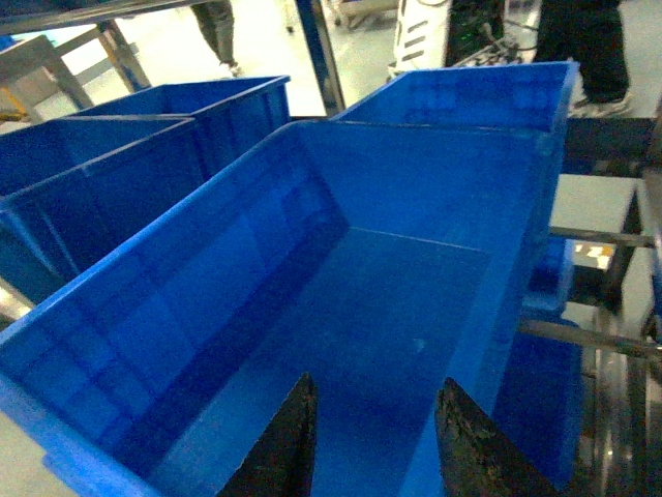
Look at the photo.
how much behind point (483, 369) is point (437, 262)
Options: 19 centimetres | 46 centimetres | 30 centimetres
30 centimetres
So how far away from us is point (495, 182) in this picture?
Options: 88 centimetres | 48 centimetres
48 centimetres
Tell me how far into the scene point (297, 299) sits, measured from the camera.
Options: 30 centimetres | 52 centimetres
52 centimetres
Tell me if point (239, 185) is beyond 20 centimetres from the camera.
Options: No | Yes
Yes
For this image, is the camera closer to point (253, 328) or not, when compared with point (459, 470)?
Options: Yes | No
No
